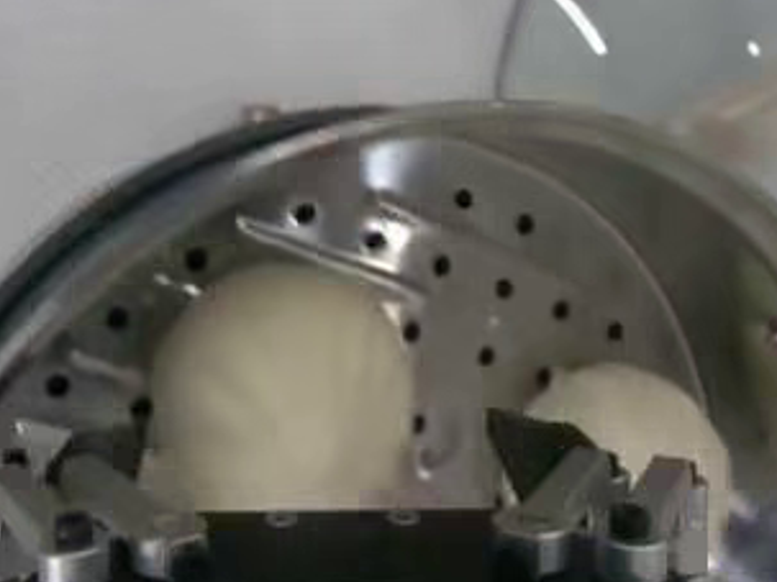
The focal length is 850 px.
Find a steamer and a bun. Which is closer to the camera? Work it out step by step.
Steamer: at (534, 252), depth ≈ 28.2 cm
Bun: at (283, 373), depth ≈ 22.5 cm
Comparison: 22.5 < 28.2
Closer: bun
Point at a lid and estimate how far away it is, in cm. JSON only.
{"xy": [714, 21], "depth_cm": 47.9}
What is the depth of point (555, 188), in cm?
28.1
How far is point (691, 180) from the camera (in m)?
0.214
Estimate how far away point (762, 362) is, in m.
0.273
